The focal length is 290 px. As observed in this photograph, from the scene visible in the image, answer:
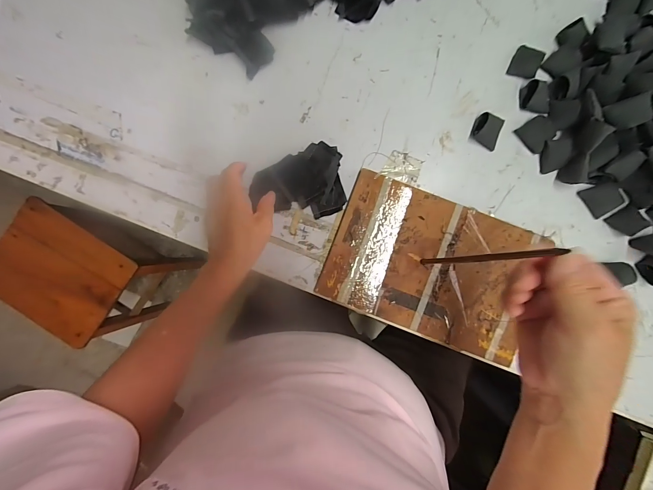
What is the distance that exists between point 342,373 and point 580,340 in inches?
8.27

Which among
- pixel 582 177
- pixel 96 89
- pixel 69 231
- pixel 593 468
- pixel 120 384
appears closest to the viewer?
pixel 593 468

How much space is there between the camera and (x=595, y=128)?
1.154ft

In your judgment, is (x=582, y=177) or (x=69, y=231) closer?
(x=582, y=177)

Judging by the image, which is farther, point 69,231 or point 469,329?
point 69,231

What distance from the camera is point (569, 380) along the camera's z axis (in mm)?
194

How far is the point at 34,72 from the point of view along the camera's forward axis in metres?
0.41

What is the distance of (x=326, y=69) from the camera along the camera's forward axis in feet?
1.34

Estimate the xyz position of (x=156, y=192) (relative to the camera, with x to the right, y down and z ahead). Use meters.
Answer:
(-0.235, -0.073, 0.402)

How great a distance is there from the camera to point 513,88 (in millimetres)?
404

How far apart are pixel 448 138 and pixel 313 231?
0.744 feet

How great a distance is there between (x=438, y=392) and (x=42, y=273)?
2.988ft

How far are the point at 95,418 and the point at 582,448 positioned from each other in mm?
349

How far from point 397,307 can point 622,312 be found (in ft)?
0.72

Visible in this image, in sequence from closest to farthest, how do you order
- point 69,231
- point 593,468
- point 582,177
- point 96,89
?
1. point 593,468
2. point 582,177
3. point 96,89
4. point 69,231

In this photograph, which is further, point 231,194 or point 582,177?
point 582,177

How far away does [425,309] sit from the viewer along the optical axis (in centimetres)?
38.3

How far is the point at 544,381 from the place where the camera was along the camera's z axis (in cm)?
20.8

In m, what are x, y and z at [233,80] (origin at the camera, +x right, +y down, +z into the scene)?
(-0.129, -0.228, 0.406)

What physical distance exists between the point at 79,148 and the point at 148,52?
16.5 centimetres

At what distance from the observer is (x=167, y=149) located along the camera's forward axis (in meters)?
0.41

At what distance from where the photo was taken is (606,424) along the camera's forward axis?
7.70 inches

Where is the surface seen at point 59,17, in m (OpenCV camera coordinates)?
(-0.377, -0.321, 0.412)
